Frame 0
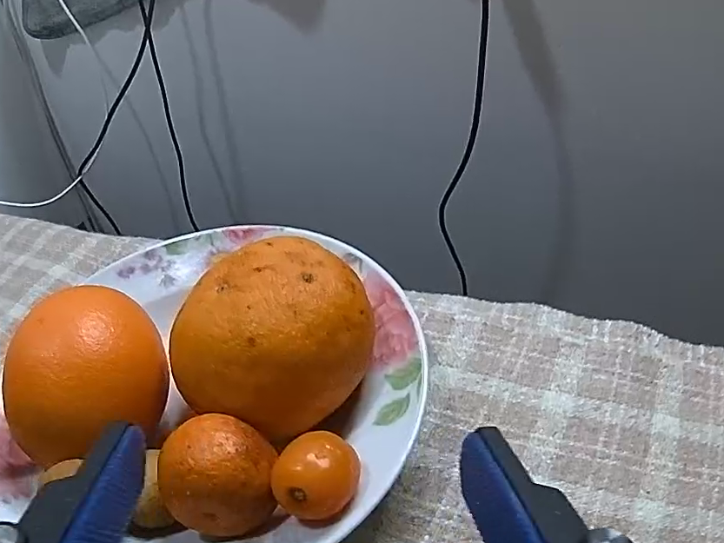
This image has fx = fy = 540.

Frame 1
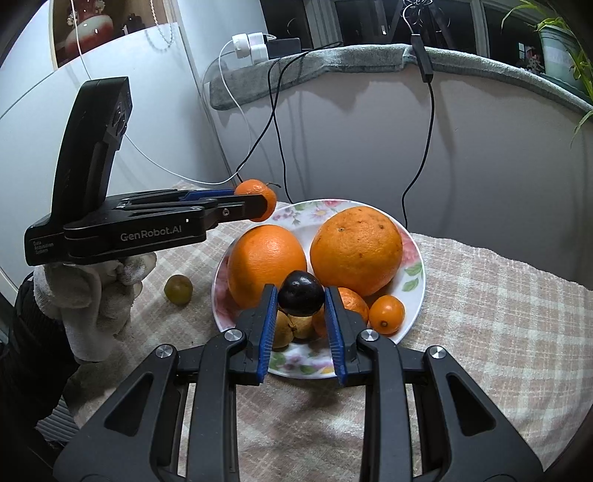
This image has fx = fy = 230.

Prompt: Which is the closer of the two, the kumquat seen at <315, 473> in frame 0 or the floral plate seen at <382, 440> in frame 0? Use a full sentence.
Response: Comparing the kumquat seen at <315, 473> in frame 0 and the floral plate seen at <382, 440> in frame 0, the smaller distance from the camera belongs to the kumquat.

